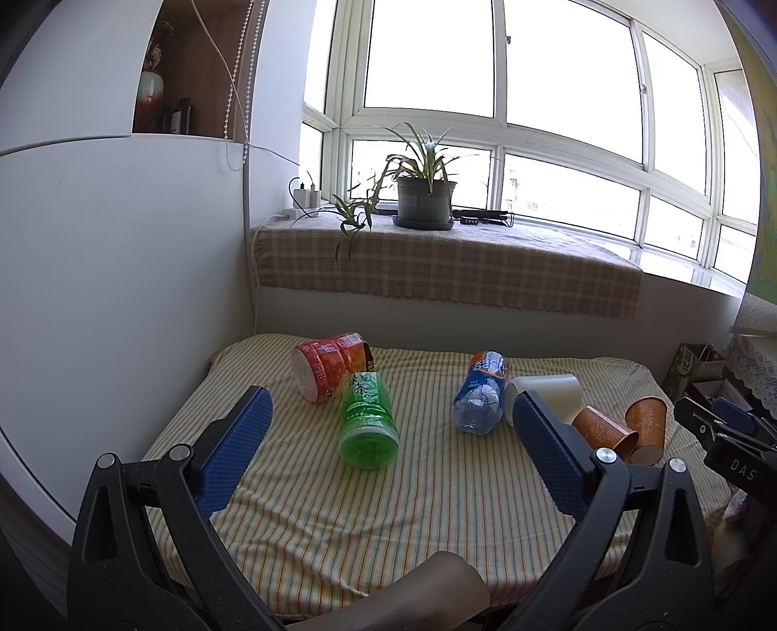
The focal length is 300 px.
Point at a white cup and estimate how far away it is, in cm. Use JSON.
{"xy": [559, 390], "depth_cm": 32.7}
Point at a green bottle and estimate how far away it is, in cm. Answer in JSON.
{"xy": [368, 430], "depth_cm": 27.9}
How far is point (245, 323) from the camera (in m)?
0.627
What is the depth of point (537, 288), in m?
0.566
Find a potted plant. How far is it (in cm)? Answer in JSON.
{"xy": [425, 187], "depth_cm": 60.9}
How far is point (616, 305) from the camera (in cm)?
55.3
